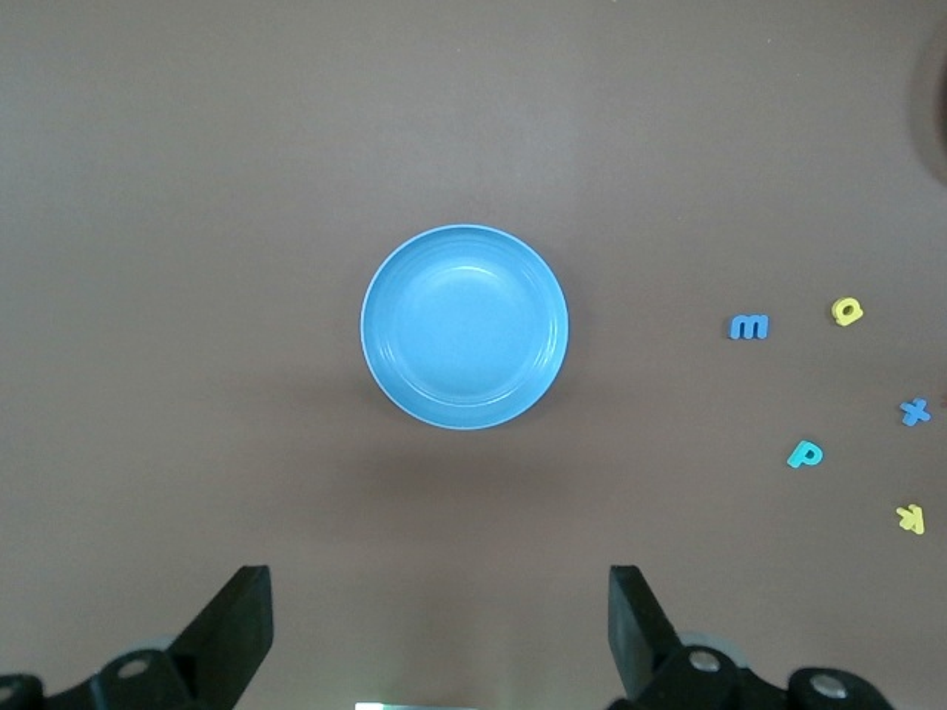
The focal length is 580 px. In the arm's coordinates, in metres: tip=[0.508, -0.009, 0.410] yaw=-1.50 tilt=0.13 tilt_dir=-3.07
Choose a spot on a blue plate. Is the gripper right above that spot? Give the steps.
Blue plate: at (465, 318)
Going straight down, the gripper lands at: (467, 333)
Gap right in the image ≈ -0.001 m
Gap up in the image ≈ 0.014 m
Image right, in the arm's axes = (cos(yaw), sin(yaw)) = (cos(-1.50), sin(-1.50)) = (0.071, -0.997)
Image up, in the arm's axes = (-sin(yaw), cos(yaw)) = (0.997, 0.071)
Move = gap right × image right + gap up × image up = -0.001 × (0.071, -0.997) + 0.014 × (0.997, 0.071) = (0.014, 0.002) m
Target = tip + move = (0.508, -0.009) + (0.014, 0.002) = (0.522, -0.007) m
Length of the move = √(0.014² + 0.002²) = 0.014 m
Lined up (within 0.02 m)? 0.014 < 0.02, so yes
